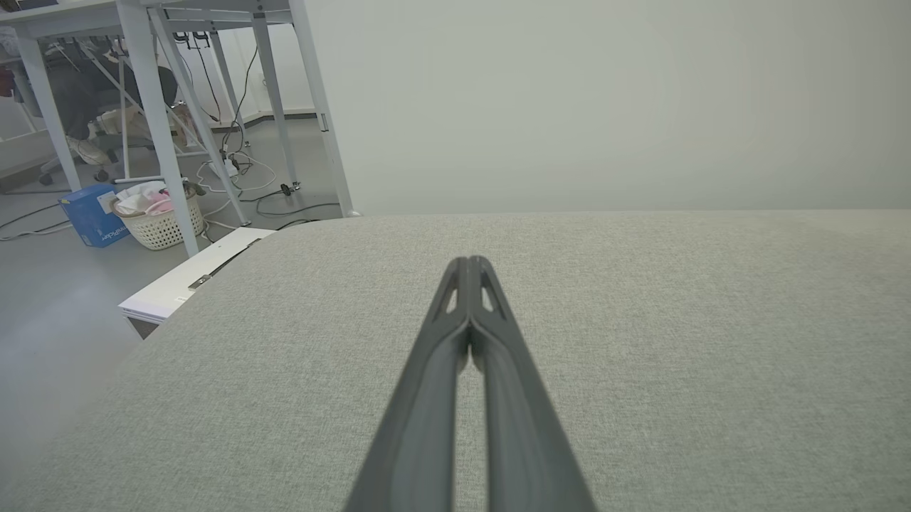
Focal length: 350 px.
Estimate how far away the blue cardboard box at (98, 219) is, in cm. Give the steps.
Physical span ≈ 21.1 cm
Endpoints: (83, 188), (110, 242)
Span in pixels = √((110 − 83)² + (242 − 188)²) = 60 px
Distance = focal length × physical span / span in pixels = 350 × 21.1 / 60 = 123.1 cm
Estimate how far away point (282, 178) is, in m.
1.730
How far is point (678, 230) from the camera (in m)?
0.401
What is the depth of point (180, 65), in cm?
106.5
